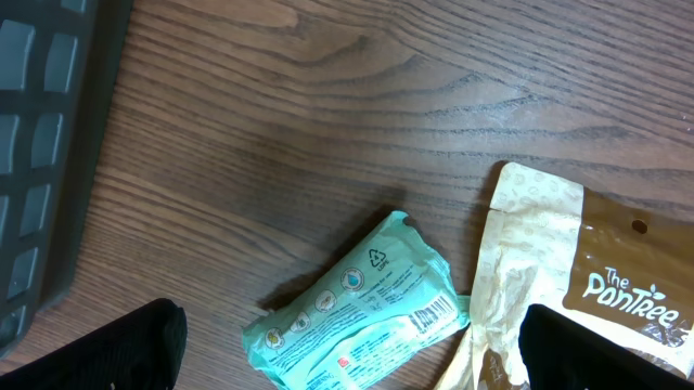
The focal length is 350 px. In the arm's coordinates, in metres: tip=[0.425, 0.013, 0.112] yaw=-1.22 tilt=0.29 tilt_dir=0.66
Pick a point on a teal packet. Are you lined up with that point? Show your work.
Teal packet: at (382, 308)
Going straight down, the gripper lands at: (364, 216)
Error right in the picture: about 0.012 m
Error up in the picture: about -0.046 m
Picture right, in the arm's axes = (cos(yaw), sin(yaw)) = (cos(-1.22), sin(-1.22)) = (0.344, -0.939)
Picture up, in the arm's axes = (-sin(yaw), cos(yaw)) = (0.939, 0.344)
Move = error right * picture right + error up * picture up = 0.012 * (0.344, -0.939) + (-0.046) * (0.939, 0.344) = (-0.039, -0.027) m
Target = tip + move = (0.425, 0.013) + (-0.039, -0.027) = (0.386, -0.014) m
Distance to move = sqrt((-0.039)^2 + (-0.027)^2) = 0.047 m
Lined up (within 0.02 m)? 0.047 >= 0.02, so no
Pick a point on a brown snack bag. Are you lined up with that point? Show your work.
Brown snack bag: at (587, 256)
Going straight down, the gripper lands at: (364, 216)
Error right in the picture: about 0.112 m
Error up in the picture: about -0.009 m
Picture right, in the arm's axes = (cos(yaw), sin(yaw)) = (cos(-1.22), sin(-1.22)) = (0.344, -0.939)
Picture up, in the arm's axes = (-sin(yaw), cos(yaw)) = (0.939, 0.344)
Move = error right * picture right + error up * picture up = 0.112 * (0.344, -0.939) + (-0.009) * (0.939, 0.344) = (0.030, -0.108) m
Target = tip + move = (0.425, 0.013) + (0.030, -0.108) = (0.455, -0.095) m
Distance to move = sqrt(0.030^2 + (-0.108)^2) = 0.112 m
Lined up (within 0.02 m)? 0.112 >= 0.02, so no
